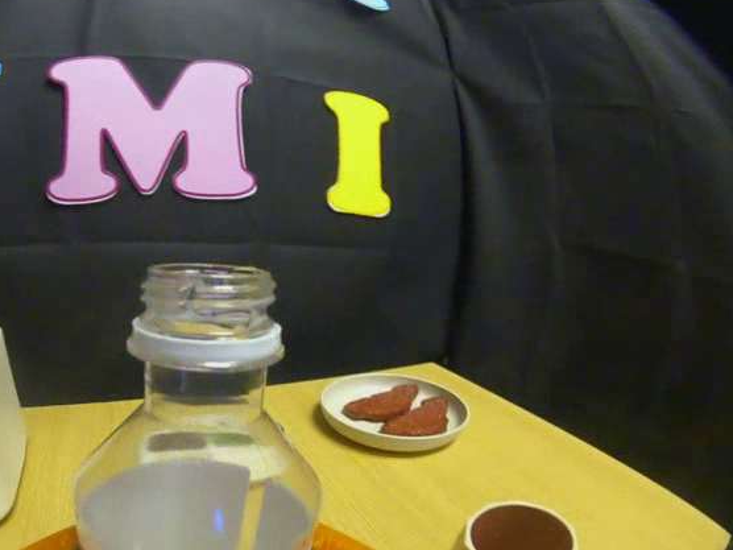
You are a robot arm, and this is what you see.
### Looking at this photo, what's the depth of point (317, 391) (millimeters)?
Approximately 627 mm.

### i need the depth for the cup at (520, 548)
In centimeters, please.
Approximately 23.0 cm.

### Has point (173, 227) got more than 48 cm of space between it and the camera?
Yes.

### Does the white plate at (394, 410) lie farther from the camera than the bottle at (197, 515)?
Yes.

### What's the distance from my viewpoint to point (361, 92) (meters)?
Approximately 0.886 m.

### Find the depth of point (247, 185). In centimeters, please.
Approximately 71.5 cm.

